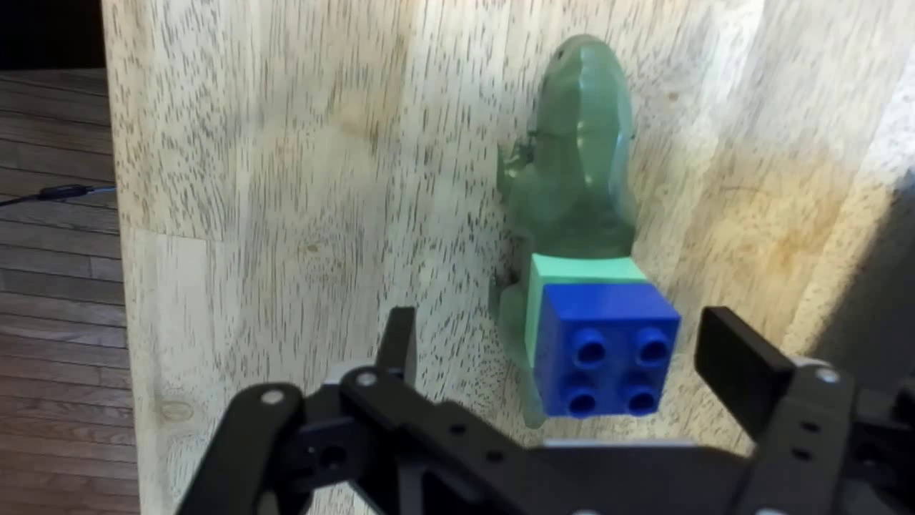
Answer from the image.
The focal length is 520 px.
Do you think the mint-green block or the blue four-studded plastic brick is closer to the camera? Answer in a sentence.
Weighing the mint-green block against the blue four-studded plastic brick for camera distance, the nearer is the blue four-studded plastic brick.
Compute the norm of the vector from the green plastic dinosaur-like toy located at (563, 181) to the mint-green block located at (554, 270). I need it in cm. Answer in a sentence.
The green plastic dinosaur-like toy located at (563, 181) and the mint-green block located at (554, 270) sit about 2.9 centimetres from each other.
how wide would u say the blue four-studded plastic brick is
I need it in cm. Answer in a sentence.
In reality, the blue four-studded plastic brick is 3.6 centimetres wide.
